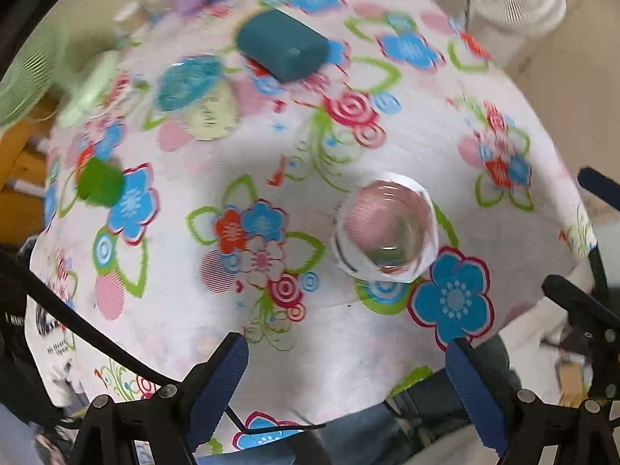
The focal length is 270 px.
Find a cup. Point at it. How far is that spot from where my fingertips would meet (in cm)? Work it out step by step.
Where the fingertips would meet: pixel (344, 333), depth ~ 13.1 cm
Cup: pixel (384, 232), depth ~ 15.6 cm
Forward = object depth - fingertip depth = 15.6 - 13.1 = 2.5 cm
Right of the fingertips ~ 2.4 cm
Down from the fingertips ~ -5.3 cm
Total distance = sqrt(forward**2 + right**2 + down**2) = sqrt(2.5**2 + 2.4**2 + (-5.3)**2) = 6.3 cm
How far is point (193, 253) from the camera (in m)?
0.223
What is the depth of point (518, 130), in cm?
24.2
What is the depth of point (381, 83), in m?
0.239
